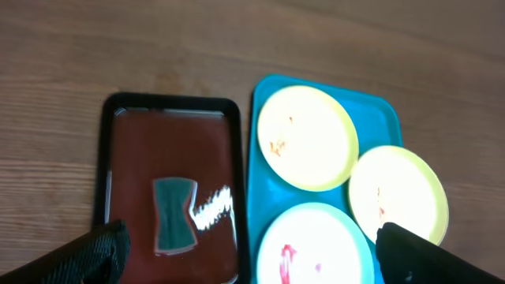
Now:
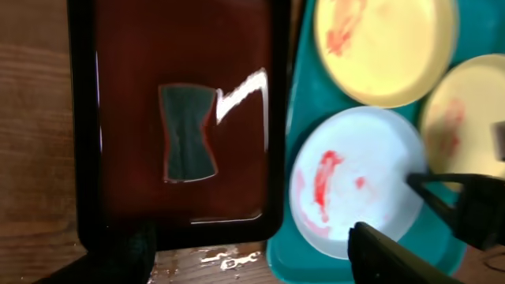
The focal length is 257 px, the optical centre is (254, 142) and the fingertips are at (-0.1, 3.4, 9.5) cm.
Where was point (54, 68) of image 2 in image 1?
[80, 174]
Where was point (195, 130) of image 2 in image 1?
[179, 210]
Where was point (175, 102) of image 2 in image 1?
[164, 189]
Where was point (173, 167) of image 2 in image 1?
[163, 239]
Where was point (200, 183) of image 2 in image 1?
[184, 255]
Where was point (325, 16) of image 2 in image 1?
[266, 133]
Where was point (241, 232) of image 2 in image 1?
out of view
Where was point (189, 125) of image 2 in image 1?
[174, 205]
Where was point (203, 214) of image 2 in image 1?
[186, 282]
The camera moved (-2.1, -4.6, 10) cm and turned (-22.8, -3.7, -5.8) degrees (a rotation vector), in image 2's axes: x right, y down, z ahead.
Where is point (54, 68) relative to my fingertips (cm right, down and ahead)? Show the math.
In image 1: (80, 174)
Lens distortion: small
Corrected for the turn = (80, 174) rotated by (22.8, 3.7, 5.8) degrees = (99, 53)
Disparity in x = 99 - 54 = 45 px
Pixels from centre = 99 - 254 = -155 px
Depth = (focal length * move right - pixels from centre * move ahead) / disparity = (257 * (-2.1) - (-155) * 10) / 45 = (-539.7 - (-1550)) / 45 = 1010.3 / 45 = 22.5 cm
Right of the camera ≈ -17.7 cm
Down from the camera ≈ -6.6 cm
Offset = (right, down, depth) - fingertips = (-17.7, -6.6, 22.5) - (-0.1, 3.4, 9.5) = (-17.6, -10.0, 13.0) cm
Is that point where the fingertips would close? no
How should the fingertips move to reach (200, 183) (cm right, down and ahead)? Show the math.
In image 1: (184, 255)
Lens distortion: small
Corrected for the turn = (184, 255) rotated by (22.8, 3.7, 5.8) degrees = (201, 140)
Disparity in y = 140 - 183 = -43 px
Pixels from centre = 140 - 142 = -2 px
Depth = (focal length * move down - pixels from centre * move ahead) / disparity = (257 * (-4.6) - (-2) * 10) / (-43) = (-1182.2 - (-20)) / (-43) = -1162.2 / (-43) = 27.0 cm
Right of the camera = (x - centre x) * depth / focal length = (200 - 254) * 27.0 / 257 = -5.7 cm
Down from the camera = (y - centre y) * depth / focal length = (183 - 142) * 27.0 / 257 = 4.3 cm
Offset = (right, down, depth) - fingertips = (-5.7, 4.3, 27.0) - (-0.1, 3.4, 9.5) = (-5.6, 0.9, 17.5) cm
Is that point where the fingertips would close? no
